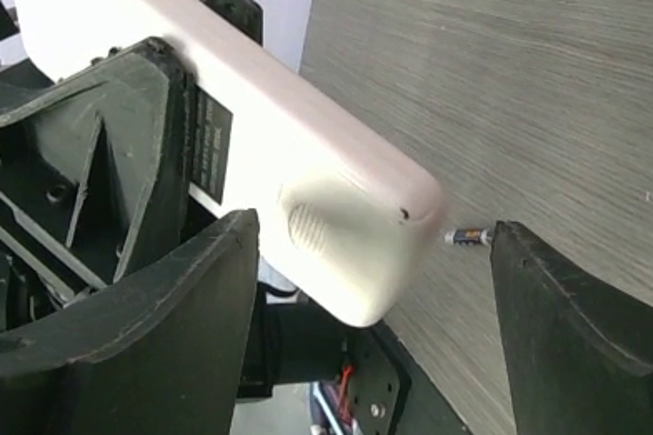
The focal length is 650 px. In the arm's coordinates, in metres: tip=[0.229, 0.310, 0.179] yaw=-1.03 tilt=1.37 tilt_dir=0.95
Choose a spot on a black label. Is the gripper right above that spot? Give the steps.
Black label: pixel (214, 117)
Where the gripper would land: (373, 228)
Gap right in the image ≈ -0.008 m
Gap up in the image ≈ 0.023 m
Image right, in the arm's axes = (cos(yaw), sin(yaw)) = (cos(-1.03), sin(-1.03)) = (0.515, -0.857)
Image up, in the arm's axes = (-sin(yaw), cos(yaw)) = (0.857, 0.515)
Move = gap right × image right + gap up × image up = -0.008 × (0.515, -0.857) + 0.023 × (0.857, 0.515) = (0.016, 0.019) m
New position = tip + move = (0.229, 0.310) + (0.016, 0.019) = (0.245, 0.329) m
Distance to move = √(0.016² + 0.019²) = 0.025 m
Lined up (within 0.02 m)? 0.025 ≥ 0.02, so no
